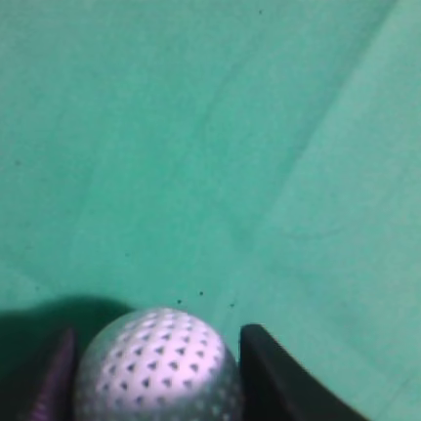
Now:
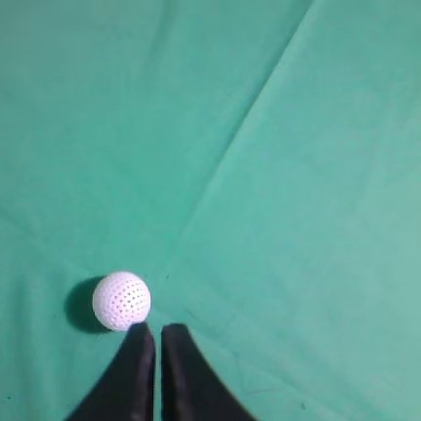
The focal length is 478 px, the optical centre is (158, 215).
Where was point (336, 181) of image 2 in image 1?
out of view
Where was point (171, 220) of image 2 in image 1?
[245, 154]
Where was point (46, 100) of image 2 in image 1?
out of view
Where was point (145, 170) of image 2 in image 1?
[184, 18]
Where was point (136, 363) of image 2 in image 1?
on the gripper
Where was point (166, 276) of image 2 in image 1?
[225, 295]
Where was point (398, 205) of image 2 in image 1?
out of view
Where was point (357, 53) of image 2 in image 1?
out of view
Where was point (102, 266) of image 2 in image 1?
[67, 263]
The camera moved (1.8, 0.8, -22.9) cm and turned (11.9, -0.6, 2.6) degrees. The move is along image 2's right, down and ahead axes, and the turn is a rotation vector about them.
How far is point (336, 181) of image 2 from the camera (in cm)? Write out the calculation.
Same point in image 1: out of view, so can't triangulate
Estimated depth ≈ 38.8 cm
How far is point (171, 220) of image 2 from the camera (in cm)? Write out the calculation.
Same point in image 1: (245, 154)
Lens distortion: small
Without the rotation = (245, 154) rotated by (-11.9, 0.6, -2.6) degrees = (249, 250)
Disparity in x = 249 - 171 = 78 px
Pixels from centre = 249 - 158 = 91 px
Depth = (focal length × move right - pixels from centre × move ahead) / disparity = (478 × 1.8 - 91 × (-22.9)) / 78 = (860.4 - (-2083.9)) / 78 = 2944.3 / 78 = 37.7 cm
